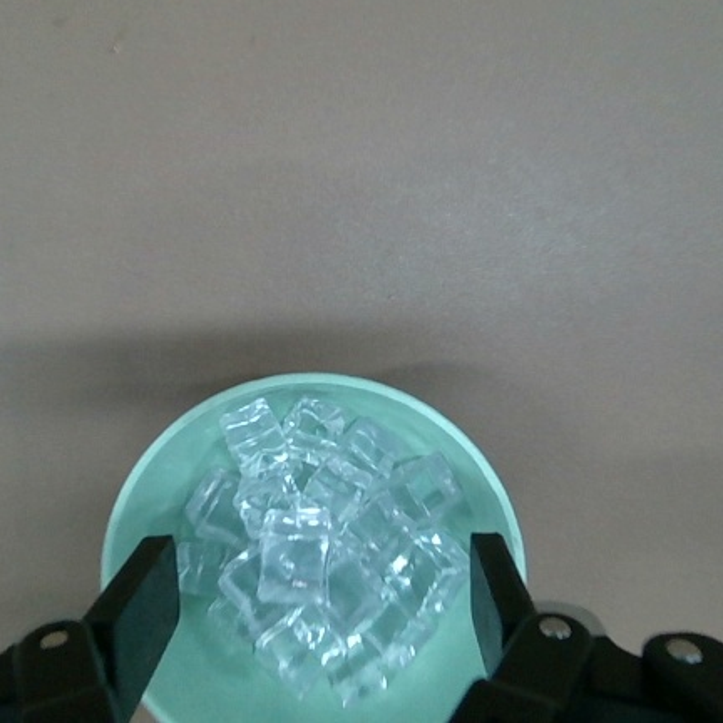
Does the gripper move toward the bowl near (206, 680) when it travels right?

No.

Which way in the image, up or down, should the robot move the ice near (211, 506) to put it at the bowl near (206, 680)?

Down.

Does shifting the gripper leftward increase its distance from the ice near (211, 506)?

No.

